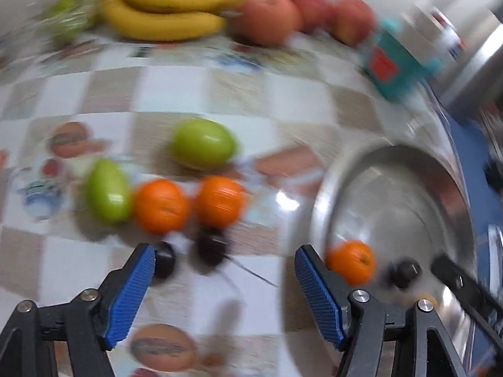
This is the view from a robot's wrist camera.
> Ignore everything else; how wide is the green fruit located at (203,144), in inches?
1.8 inches
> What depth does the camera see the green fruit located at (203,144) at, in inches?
6.7 inches
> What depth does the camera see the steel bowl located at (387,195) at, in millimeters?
199 millimeters
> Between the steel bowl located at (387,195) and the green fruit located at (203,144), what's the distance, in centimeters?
18.3 centimeters
